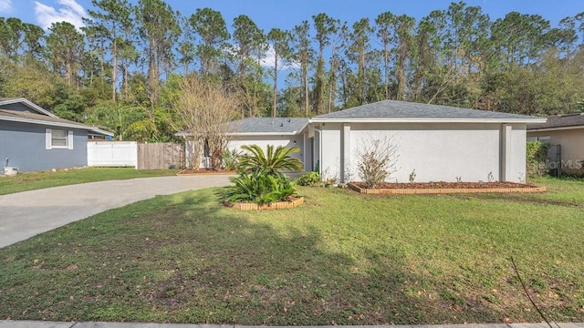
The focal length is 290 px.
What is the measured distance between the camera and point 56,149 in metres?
16.9

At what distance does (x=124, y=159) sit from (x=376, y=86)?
2449 centimetres

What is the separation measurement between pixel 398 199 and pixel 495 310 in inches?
215

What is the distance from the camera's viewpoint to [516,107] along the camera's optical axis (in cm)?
2400

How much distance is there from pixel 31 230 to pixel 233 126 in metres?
12.6

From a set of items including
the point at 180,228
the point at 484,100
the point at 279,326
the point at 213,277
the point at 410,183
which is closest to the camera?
the point at 279,326

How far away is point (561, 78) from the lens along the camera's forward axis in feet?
75.3

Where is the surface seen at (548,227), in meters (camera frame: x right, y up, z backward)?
(4.48, -1.11, -5.12)

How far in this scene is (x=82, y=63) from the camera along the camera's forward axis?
1353 inches

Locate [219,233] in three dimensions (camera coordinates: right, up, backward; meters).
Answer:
(-1.20, -1.15, -4.85)

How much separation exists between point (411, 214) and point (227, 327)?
4.87m

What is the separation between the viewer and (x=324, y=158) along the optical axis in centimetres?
1048

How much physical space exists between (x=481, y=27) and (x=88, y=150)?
122ft

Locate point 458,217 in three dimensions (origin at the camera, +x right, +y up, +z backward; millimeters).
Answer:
(3345, -1072, -5906)

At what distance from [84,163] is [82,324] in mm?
20603

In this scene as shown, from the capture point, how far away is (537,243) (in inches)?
169

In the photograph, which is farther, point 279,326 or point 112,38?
point 112,38

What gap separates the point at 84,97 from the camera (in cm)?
3027

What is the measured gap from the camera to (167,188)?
34.2ft

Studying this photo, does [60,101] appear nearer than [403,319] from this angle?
No

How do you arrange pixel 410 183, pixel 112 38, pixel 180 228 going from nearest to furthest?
1. pixel 180 228
2. pixel 410 183
3. pixel 112 38

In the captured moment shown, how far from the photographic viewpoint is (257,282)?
3.14m

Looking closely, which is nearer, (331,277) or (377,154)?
(331,277)
